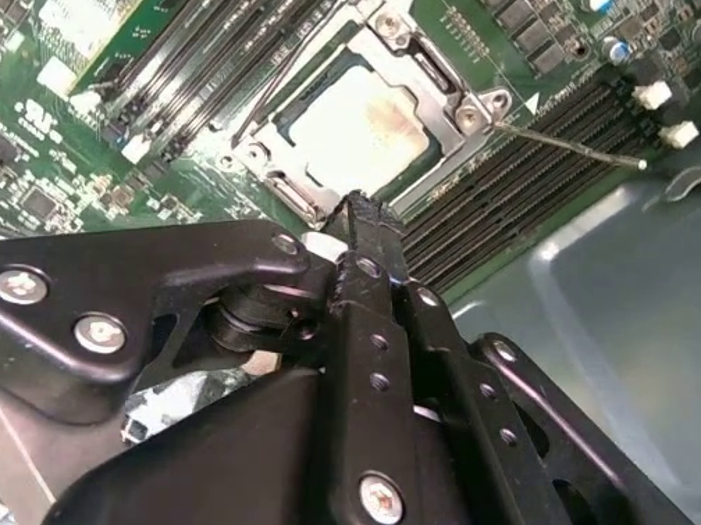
> Estimate the distance from the camera to the spot at x=303, y=114. (Unit: cm)
20.6
> The spot at x=56, y=14 is it farther from camera than the spot at x=150, y=199? (yes/no)
no
> The spot at x=52, y=346 closer than the spot at x=640, y=518? (yes/no)
yes
> What distance separates the spot at x=260, y=304 from the camera? (Unit: cm)
10.7
> is the spot at x=18, y=429 closer than 10 centimeters to the camera
(yes/no)
yes
